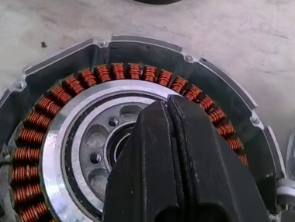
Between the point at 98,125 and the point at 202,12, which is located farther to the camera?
the point at 202,12

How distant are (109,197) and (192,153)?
0.79 inches

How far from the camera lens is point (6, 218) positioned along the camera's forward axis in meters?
0.094

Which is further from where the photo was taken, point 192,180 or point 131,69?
point 131,69

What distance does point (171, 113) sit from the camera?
0.083 m

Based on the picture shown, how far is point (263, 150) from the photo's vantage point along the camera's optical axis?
0.107 meters

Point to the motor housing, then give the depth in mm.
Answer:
[43,157], 90 mm

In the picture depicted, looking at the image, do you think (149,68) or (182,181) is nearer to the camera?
(182,181)

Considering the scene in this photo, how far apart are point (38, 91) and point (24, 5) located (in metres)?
0.049

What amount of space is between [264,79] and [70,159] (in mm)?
99

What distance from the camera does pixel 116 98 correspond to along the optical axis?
10.8 centimetres

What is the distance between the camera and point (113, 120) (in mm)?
106

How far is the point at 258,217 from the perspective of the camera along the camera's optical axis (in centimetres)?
5.6

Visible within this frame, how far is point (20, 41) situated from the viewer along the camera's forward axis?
126mm

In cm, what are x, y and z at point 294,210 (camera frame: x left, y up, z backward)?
(-5.2, -3.5, -11.0)

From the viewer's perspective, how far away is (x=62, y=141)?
0.093 metres

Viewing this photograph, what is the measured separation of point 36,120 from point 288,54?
132mm

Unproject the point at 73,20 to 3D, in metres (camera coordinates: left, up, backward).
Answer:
(0.034, 0.041, -0.136)
